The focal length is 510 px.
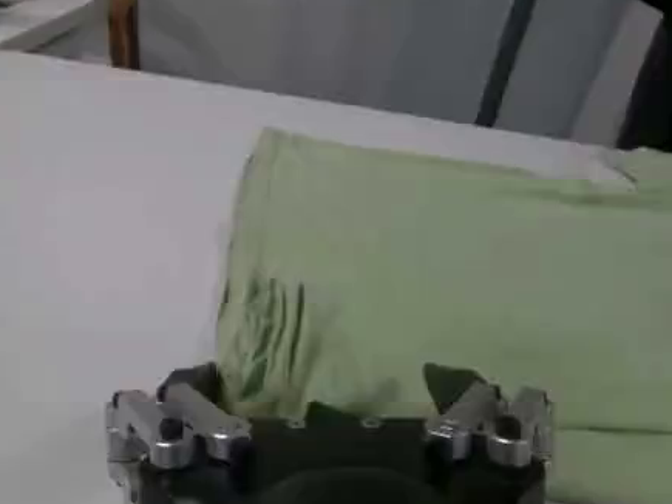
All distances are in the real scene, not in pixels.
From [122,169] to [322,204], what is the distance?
0.153m

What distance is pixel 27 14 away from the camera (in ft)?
2.128

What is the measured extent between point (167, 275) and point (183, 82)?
31.3 cm

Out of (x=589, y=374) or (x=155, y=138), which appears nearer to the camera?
(x=589, y=374)

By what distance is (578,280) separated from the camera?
1.147ft

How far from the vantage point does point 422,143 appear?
1.614ft

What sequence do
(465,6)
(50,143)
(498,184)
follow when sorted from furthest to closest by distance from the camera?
(465,6) → (498,184) → (50,143)

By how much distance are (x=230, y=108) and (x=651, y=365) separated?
392 millimetres

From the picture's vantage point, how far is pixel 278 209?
36.1cm

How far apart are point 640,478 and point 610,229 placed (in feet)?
0.748

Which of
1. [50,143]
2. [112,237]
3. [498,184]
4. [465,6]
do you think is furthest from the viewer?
[465,6]

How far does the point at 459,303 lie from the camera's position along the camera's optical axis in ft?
1.017

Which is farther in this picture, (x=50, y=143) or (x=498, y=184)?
(x=498, y=184)

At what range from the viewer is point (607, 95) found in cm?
158.7

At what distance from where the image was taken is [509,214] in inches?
15.97

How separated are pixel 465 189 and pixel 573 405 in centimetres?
21.0

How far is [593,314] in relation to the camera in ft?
1.060

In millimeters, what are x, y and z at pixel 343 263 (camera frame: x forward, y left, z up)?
(324, -4, -7)

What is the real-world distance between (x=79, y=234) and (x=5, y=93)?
0.810 feet

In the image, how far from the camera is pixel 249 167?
0.401 metres

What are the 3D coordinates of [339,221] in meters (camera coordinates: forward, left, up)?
(0.360, -0.001, 0.021)

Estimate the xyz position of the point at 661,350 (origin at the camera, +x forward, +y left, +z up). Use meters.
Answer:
(0.306, -0.185, -0.056)
